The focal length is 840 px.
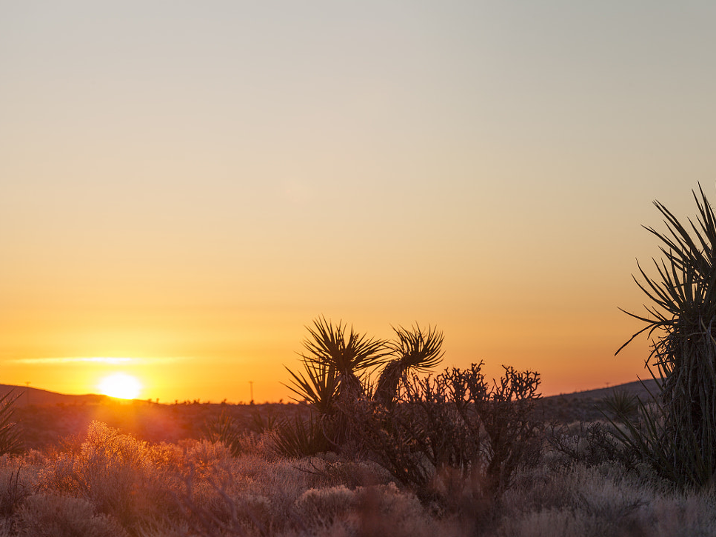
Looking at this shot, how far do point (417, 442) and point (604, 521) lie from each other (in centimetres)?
219

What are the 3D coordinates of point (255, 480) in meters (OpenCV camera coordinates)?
(-1.31, 2.69, 10.50)

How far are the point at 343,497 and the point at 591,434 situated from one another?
500 cm

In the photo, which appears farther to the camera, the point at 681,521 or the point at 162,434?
the point at 162,434

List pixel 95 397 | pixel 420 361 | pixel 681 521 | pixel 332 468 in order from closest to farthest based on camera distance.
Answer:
pixel 681 521 → pixel 332 468 → pixel 420 361 → pixel 95 397

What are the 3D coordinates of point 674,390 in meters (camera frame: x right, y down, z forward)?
(3.32, 1.30, 9.43)

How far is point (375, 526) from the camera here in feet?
22.9

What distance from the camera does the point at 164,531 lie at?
7.50m

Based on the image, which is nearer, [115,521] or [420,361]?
[115,521]

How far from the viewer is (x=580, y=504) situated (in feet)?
25.4

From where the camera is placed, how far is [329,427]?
48.8 ft

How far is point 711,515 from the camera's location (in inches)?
307

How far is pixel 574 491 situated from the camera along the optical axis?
27.3ft

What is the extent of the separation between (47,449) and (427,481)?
1430 centimetres

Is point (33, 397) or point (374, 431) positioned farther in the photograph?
point (33, 397)

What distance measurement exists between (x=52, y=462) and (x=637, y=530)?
8.79 metres

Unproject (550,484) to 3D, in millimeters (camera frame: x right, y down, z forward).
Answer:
(1916, 2191, 8828)

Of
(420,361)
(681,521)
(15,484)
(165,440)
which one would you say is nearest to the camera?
(681,521)

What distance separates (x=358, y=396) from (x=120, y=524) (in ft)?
12.5

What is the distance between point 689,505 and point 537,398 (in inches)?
67.7

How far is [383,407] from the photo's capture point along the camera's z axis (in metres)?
9.32

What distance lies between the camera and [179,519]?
793 centimetres

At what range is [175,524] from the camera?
7.68 m
